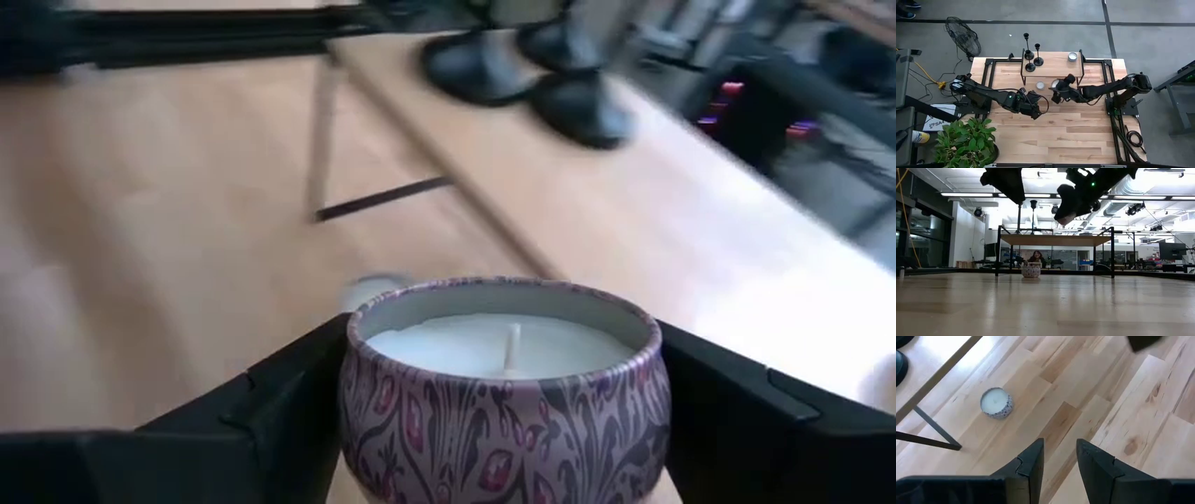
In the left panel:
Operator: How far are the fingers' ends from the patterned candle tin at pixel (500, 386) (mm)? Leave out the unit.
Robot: 47
